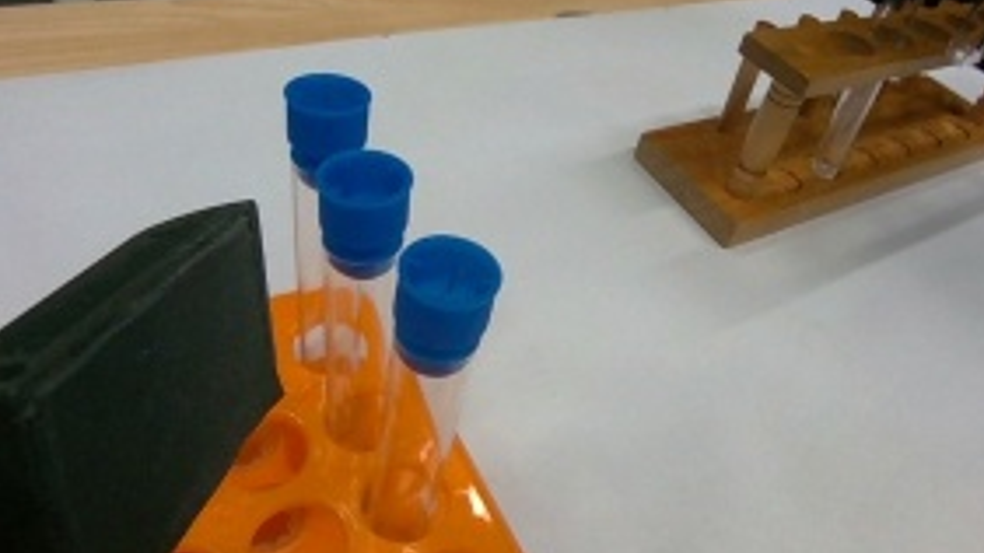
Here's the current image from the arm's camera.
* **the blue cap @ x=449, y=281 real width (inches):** 0.6
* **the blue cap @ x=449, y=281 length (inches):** 0.9
